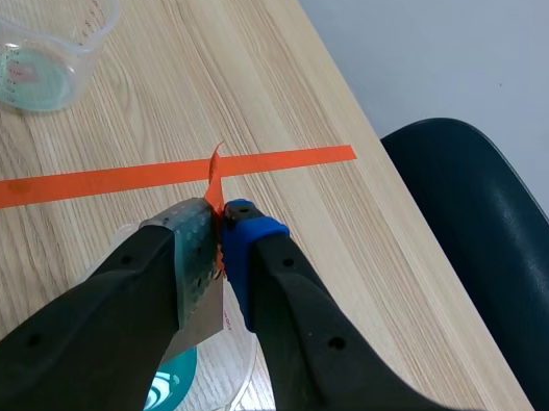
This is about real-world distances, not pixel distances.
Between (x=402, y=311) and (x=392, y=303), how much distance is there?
0.046 feet

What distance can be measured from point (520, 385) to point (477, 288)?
0.367 ft

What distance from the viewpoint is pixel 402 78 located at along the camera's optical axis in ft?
3.33

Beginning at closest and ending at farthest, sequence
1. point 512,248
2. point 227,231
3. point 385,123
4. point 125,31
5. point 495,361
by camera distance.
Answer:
1. point 227,231
2. point 125,31
3. point 495,361
4. point 512,248
5. point 385,123

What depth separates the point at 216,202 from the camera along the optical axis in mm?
130

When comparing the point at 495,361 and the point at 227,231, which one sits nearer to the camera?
the point at 227,231

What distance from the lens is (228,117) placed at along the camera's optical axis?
15.65 inches

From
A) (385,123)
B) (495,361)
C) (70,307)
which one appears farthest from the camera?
(385,123)

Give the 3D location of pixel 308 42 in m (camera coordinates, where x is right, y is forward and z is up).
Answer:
(0.046, 0.547, 0.219)

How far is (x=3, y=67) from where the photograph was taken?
24.4cm

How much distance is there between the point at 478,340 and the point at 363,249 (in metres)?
0.17

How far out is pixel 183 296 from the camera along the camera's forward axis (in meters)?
0.11

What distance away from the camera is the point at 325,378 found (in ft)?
0.20

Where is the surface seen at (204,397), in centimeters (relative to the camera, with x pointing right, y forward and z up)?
(-4.5, 26.0, -12.5)

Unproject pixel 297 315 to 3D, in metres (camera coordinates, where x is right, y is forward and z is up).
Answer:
(0.004, 0.075, -0.020)

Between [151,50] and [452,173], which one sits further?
[452,173]

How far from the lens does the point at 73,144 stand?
297mm

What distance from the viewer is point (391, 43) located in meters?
0.94

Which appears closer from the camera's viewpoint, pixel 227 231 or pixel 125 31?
pixel 227 231

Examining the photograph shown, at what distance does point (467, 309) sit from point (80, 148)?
16.51 inches

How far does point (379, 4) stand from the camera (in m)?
0.88

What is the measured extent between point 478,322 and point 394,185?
177 mm

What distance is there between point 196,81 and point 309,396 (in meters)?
0.38
